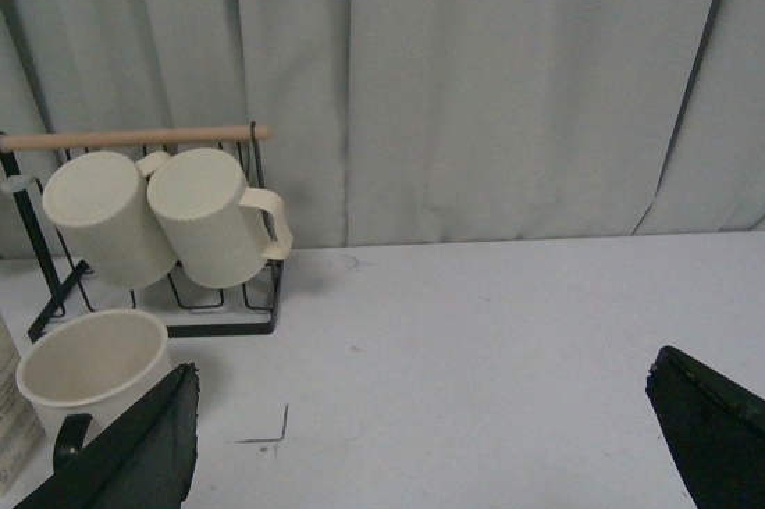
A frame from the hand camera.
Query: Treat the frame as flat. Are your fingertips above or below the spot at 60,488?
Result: Above.
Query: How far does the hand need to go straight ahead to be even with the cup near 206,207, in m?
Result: About 0.292 meters.
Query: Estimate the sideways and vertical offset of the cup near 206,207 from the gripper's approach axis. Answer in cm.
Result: 12.0 centimeters left / 11.3 centimeters down.
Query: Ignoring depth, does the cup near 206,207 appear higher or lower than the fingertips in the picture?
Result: Higher.
